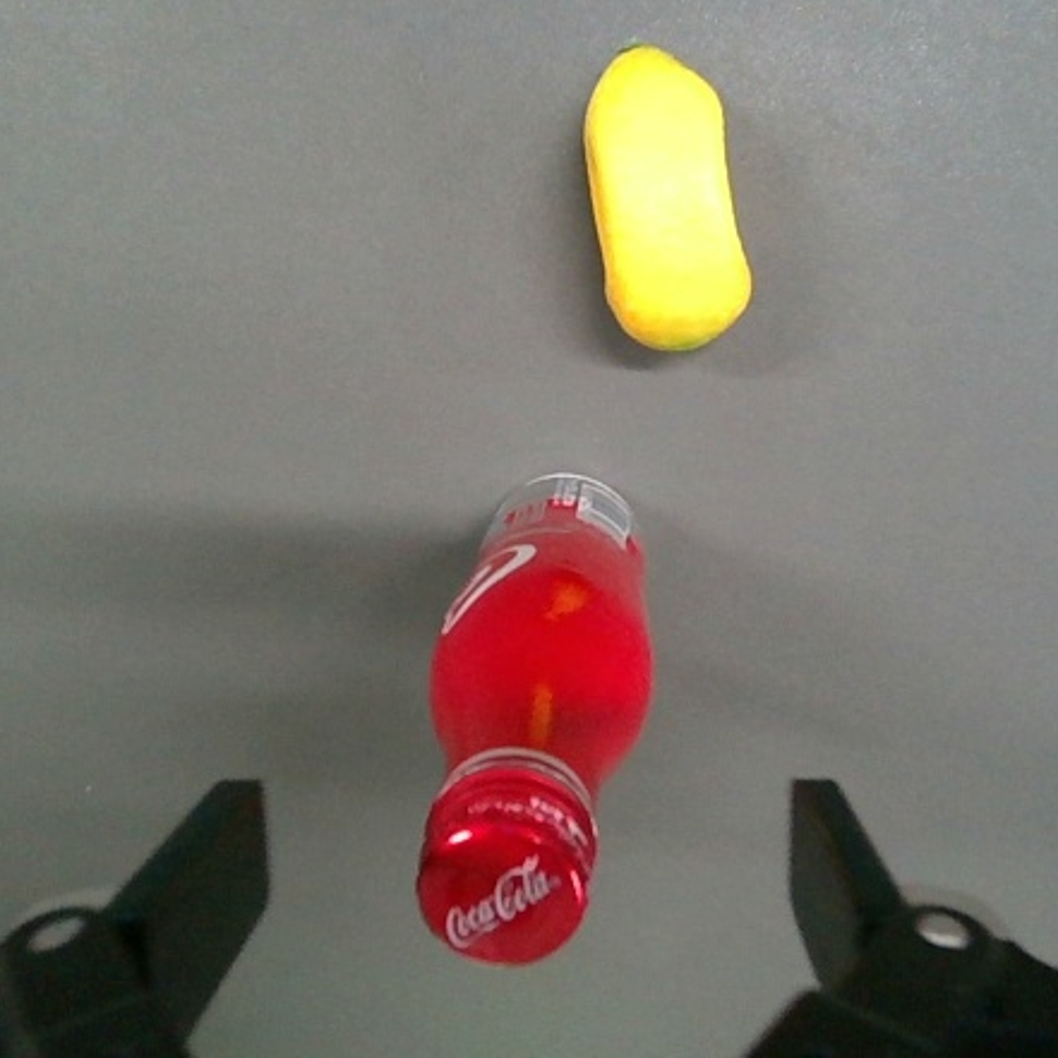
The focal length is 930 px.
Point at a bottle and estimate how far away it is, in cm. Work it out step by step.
Position in the image: (540, 663)
Edge pixels: (433, 710), (641, 727)
Span in pixels = sqrt((641 - 433)^2 + (727 - 710)^2) = 209 px
Actual span ≈ 4.2 cm
Depth = focal length * actual span / span in pixels = 930 * 4.2 / 209 = 18.7 cm
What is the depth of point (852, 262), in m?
0.295
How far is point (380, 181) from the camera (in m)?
0.290
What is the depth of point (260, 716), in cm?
33.1
